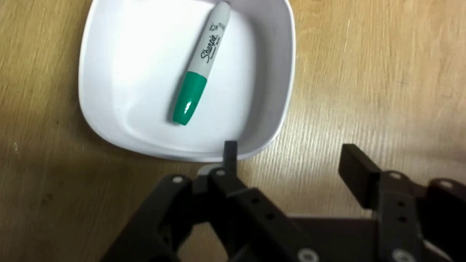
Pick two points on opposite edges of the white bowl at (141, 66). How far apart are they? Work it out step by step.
Real span ≈ 17.7 cm
Edge pixels: (78, 81), (292, 81)
Span in the image = 292 − 78 = 214 px
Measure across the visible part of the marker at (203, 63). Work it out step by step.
Real span ≈ 2.3 cm
Edge pixels: (191, 59), (212, 67)
Span in the image = √((212 − 191)² + (67 − 59)²) = 22 px
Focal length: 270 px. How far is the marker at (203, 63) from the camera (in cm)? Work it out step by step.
Depth = focal length × real span / span in the image = 270 × 2.3 / 22 = 28.2 cm
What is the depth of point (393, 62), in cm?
33.0
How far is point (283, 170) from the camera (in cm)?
29.4
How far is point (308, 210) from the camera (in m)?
0.293
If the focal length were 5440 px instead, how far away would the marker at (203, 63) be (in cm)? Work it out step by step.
Depth = focal length × real span / span in the image = 5440 × 2.3 / 22 = 568.7 cm
